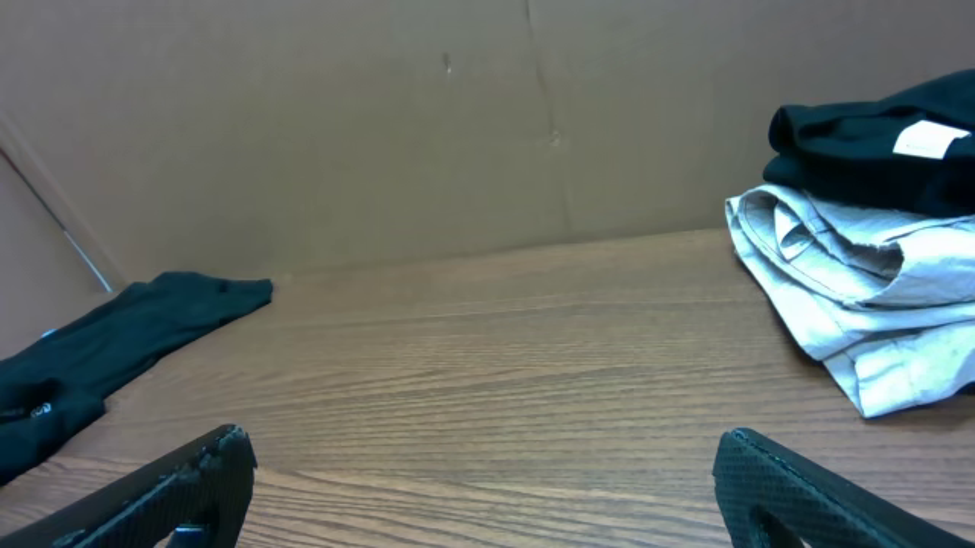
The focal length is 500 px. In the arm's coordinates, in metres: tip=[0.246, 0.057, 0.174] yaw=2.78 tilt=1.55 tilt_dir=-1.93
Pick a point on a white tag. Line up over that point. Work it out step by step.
White tag: pixel (925, 137)
Where the gripper would land: below the image
Error right in the image ≈ 0.264 m
Error up in the image ≈ 0.234 m
Image right, in the arm's axes = (cos(yaw), sin(yaw)) = (cos(2.78), sin(2.78)) = (-0.935, 0.354)
Image up, in the arm's axes = (-sin(yaw), cos(yaw)) = (-0.354, -0.935)
Move = error right × image right + error up × image up = 0.264 × (-0.935, 0.354) + 0.234 × (-0.354, -0.935) = (-0.330, -0.125) m
Target = tip + move = (0.246, 0.057) + (-0.330, -0.125) = (-0.084, -0.068) m
Length of the move = √((-0.330)² + (-0.125)²) = 0.353 m
Already lined up (within 0.02 m)? 0.353 ≥ 0.02, so no
